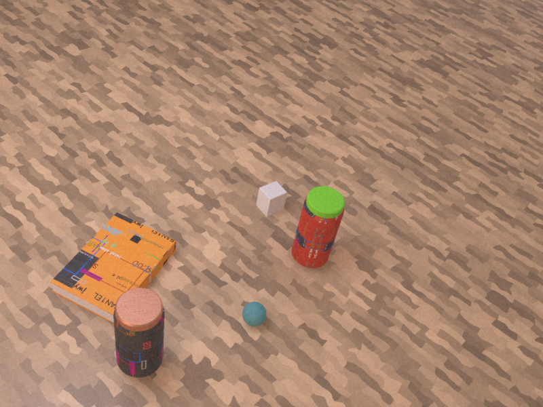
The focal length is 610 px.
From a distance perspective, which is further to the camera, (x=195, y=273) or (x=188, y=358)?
(x=195, y=273)

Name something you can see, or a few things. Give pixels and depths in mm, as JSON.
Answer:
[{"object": "block", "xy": [271, 199], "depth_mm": 1147}, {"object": "book", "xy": [113, 265], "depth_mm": 1019}, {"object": "jar", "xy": [139, 332], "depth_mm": 829}, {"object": "ball", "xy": [254, 313], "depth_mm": 982}]

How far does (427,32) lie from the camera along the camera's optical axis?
1.776 metres

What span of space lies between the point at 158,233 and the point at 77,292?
6.94 inches

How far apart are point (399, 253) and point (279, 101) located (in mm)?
489

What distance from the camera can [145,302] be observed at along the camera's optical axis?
0.843 m

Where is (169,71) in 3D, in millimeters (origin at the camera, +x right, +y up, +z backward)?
(-244, 315, -1461)

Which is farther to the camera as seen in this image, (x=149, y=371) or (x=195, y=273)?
(x=195, y=273)

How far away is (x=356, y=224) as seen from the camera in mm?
1202

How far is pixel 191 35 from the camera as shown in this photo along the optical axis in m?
1.582

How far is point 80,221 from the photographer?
1.108 metres

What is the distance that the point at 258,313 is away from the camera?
984 millimetres

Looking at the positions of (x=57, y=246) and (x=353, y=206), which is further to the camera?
(x=353, y=206)

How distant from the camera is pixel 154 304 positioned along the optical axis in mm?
843

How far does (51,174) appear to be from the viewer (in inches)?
46.31

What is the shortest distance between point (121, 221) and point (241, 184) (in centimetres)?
26.3

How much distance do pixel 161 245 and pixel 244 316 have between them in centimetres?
19.7

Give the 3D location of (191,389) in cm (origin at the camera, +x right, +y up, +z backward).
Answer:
(-12.1, -27.8, -91.8)
